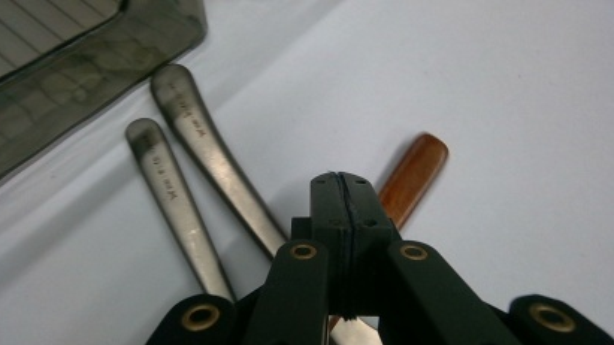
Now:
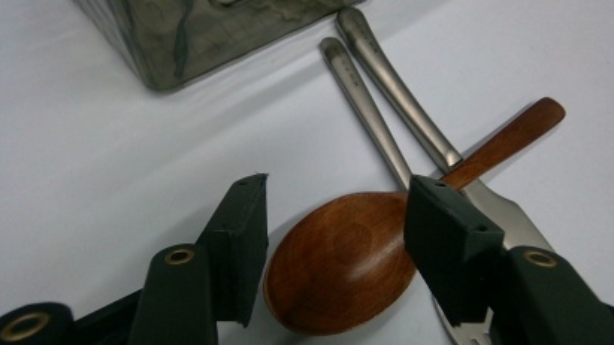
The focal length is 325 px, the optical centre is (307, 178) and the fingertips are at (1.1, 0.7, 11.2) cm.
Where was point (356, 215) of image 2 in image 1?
out of view
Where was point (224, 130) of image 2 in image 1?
out of view
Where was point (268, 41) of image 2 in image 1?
[44, 144]
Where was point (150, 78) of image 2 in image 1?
out of view
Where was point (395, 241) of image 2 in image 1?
out of view
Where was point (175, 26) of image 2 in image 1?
out of view
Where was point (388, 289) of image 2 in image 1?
out of view
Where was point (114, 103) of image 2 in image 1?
out of view
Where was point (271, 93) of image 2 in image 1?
[51, 233]
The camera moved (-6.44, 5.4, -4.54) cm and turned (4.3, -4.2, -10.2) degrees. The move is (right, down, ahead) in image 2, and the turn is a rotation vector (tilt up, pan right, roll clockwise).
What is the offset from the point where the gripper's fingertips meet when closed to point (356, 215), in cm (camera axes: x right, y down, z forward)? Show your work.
Same point in image 1: out of view, so can't triangulate
Estimated depth ≈ 10.4 cm
Right of the camera = (x - centre x) · depth / focal length = (356 - 307) · 10.4 / 325 = 1.6 cm
Down from the camera = (y - centre y) · depth / focal length = (215 - 178) · 10.4 / 325 = 1.2 cm
Offset = (right, down, depth) - fingertips = (1.6, 1.2, 10.4) - (1.1, 0.7, 11.2) = (0.5, 0.5, -0.8) cm
Between the fingers? yes
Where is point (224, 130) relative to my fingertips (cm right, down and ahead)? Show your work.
Same point in image 1: out of view, so can't triangulate
Estimated depth ≈ 14.6 cm
Right of the camera = (x - centre x) · depth / focal length = (224 - 307) · 14.6 / 325 = -3.7 cm
Down from the camera = (y - centre y) · depth / focal length = (130 - 178) · 14.6 / 325 = -2.2 cm
Offset = (right, down, depth) - fingertips = (-3.7, -2.2, 14.6) - (1.1, 0.7, 11.2) = (-4.8, -2.9, 3.4) cm
Between the fingers? no
